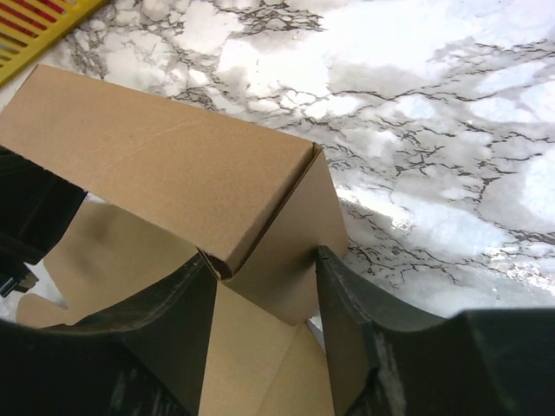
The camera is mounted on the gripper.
which of the spot at pixel (447,198) and the spot at pixel (70,180) does the camera see from farther away the spot at pixel (447,198)
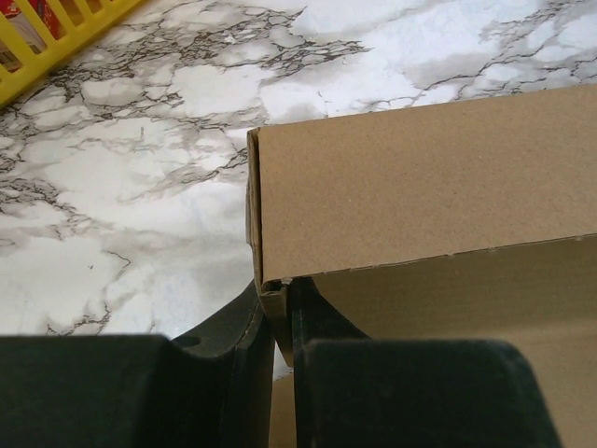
which of the spot at pixel (239,314) and the spot at pixel (266,35) does the camera see from farther away the spot at pixel (266,35)
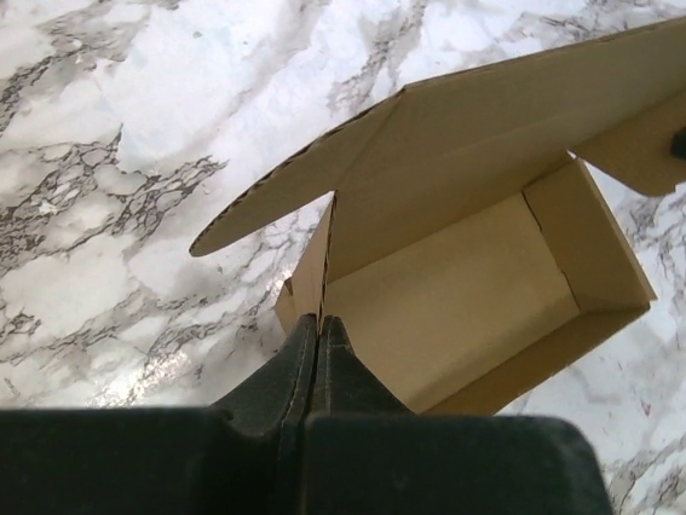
which of the spot at pixel (257,154) and the spot at pixel (592,30) does the camera see from farther away the spot at pixel (592,30)
